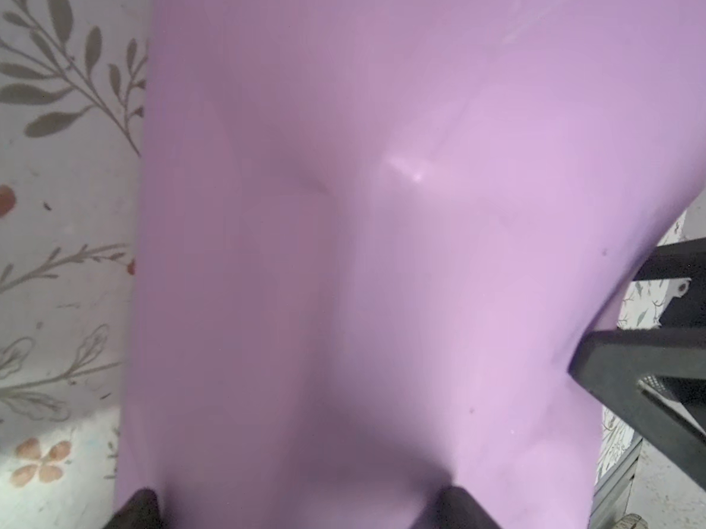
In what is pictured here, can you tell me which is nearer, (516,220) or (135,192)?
(516,220)

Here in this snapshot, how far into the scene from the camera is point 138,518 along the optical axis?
6.8cm

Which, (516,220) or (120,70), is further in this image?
(120,70)

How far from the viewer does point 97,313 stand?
101 millimetres

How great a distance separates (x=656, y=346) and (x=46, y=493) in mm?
167

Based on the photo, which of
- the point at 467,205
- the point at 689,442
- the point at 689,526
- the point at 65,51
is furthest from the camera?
the point at 689,526

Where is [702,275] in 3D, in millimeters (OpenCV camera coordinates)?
(113, 4, 146)

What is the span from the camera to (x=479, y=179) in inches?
2.58

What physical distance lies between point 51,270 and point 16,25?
5.2cm

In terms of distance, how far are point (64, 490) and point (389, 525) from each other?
92 millimetres

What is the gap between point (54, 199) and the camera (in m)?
0.09

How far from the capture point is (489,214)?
6.9cm

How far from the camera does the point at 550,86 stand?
0.07 meters

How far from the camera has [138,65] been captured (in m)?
0.10

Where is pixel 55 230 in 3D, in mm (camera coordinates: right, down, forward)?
(-74, -8, 92)

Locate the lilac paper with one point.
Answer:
(384, 209)

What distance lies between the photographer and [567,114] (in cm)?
7.2
